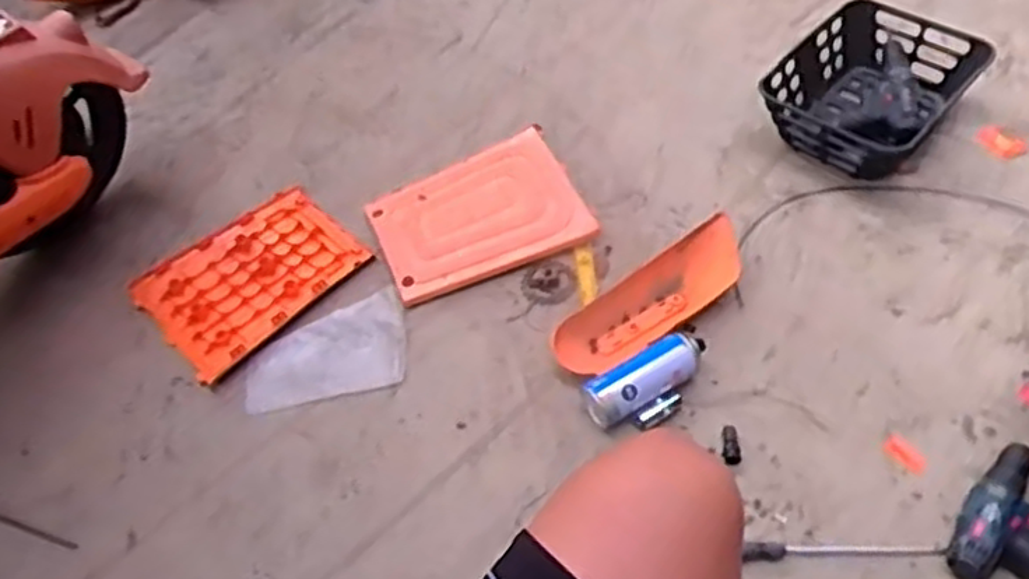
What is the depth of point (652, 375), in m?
1.137
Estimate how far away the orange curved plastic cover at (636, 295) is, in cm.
125.6
